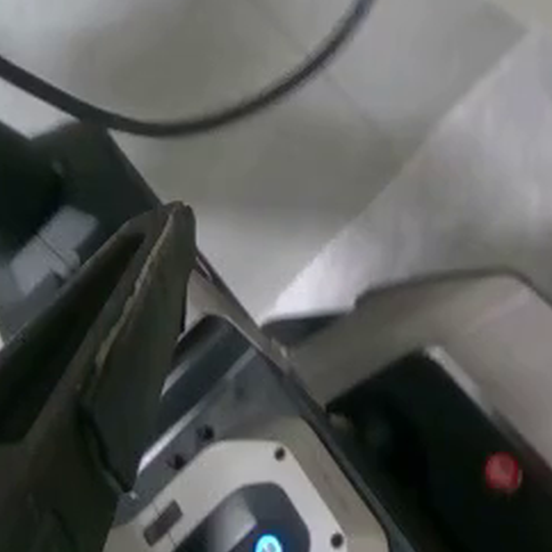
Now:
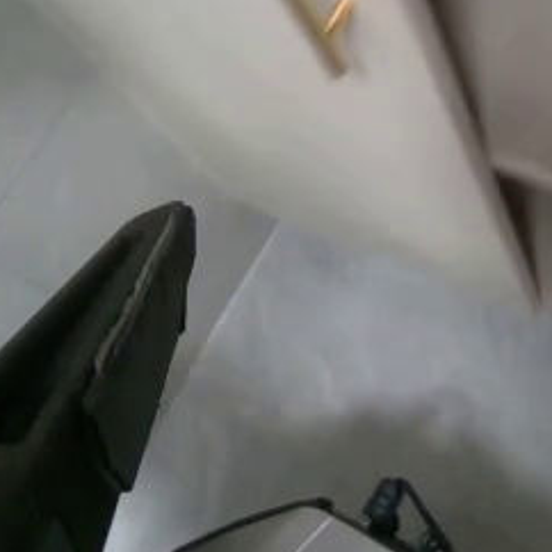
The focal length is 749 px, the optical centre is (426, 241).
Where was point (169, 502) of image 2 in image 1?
[358, 283]
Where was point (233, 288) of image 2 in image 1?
[463, 91]
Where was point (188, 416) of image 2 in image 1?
[391, 208]
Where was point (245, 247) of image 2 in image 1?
[483, 51]
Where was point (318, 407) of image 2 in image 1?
[518, 228]
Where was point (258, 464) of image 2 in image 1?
[447, 268]
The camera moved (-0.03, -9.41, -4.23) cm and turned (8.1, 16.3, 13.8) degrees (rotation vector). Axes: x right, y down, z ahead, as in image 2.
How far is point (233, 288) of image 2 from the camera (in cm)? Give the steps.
Same point in image 1: (463, 91)
Lens distortion: small
Corrected for the turn = (463, 91) rotated by (-8.1, -16.3, -13.8) degrees = (224, 217)
Parallax in y = 217 - 288 = -71 px
Pixels from centre = 217 - 241 = -24 px
Depth = (focal length * move down - pixels from centre * move ahead) / parallax = (749 * (-9.41) - (-24) * (-4.23)) / (-71) = (-7048.09 - 101.52) / (-71) = -7149.61 / (-71) = 100.7 cm
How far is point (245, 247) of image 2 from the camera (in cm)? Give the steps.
Same point in image 1: (483, 51)
Lens distortion: small
Corrected for the turn = (483, 51) rotated by (-8.1, -16.3, -13.8) degrees = (236, 174)
Parallax in y = 174 - 247 = -73 px
Pixels from centre = 174 - 241 = -67 px
Depth = (focal length * move down - pixels from centre * move ahead) / parallax = (749 * (-9.41) - (-67) * (-4.23)) / (-73) = (-7048.09 - 283.41) / (-73) = -7331.5 / (-73) = 100.4 cm
